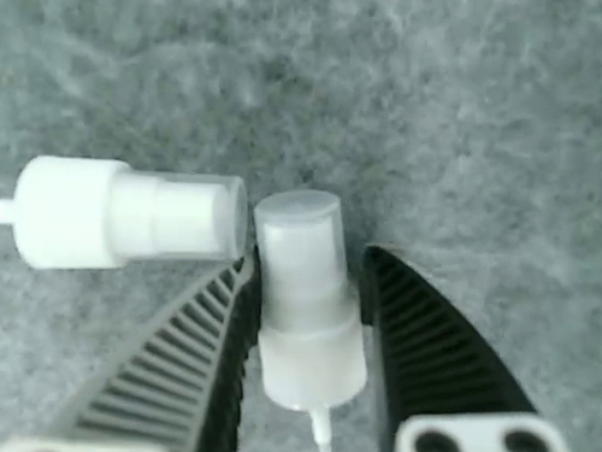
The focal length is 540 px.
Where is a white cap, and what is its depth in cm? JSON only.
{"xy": [311, 344], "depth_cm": 11.9}
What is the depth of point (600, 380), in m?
0.15
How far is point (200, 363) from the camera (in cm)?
9.4
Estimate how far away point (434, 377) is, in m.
0.09
